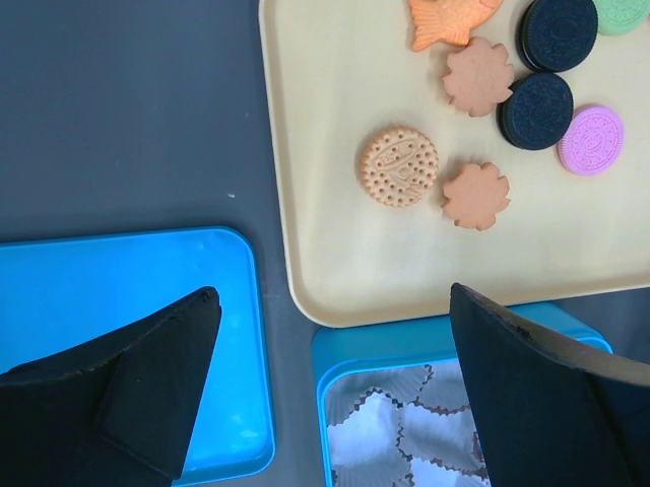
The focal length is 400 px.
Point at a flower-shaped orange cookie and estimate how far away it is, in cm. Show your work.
Location: (479, 80)
Opposite edges: (451, 96), (507, 57)
Size in the image = √((507 - 451)² + (96 - 57)²) = 68 px
True size ≈ 3.9 cm
Distance = focal length × true size / size in the image = 400 × 3.9 / 68 = 22.9 cm
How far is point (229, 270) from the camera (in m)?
0.26
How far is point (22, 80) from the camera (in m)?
0.22
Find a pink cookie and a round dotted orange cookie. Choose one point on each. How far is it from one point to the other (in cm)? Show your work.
Pink cookie: at (590, 146), depth ≈ 25.8 cm
Round dotted orange cookie: at (398, 166), depth ≈ 24.1 cm
Difference in the image plane ≈ 13.1 cm
Depth difference = 25.8 - 24.1 = 1.7 cm
Total distance = √(difference in the image plane² + depth difference²) = √(13.1² + 1.7²) = 13.2 cm
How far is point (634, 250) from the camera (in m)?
0.29
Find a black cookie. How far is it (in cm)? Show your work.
Location: (535, 116)
Opposite edges: (514, 145), (560, 77)
Size in the image = √((560 - 514)² + (145 - 77)²) = 82 px
True size ≈ 4.7 cm
Distance = focal length × true size / size in the image = 400 × 4.7 / 82 = 22.9 cm
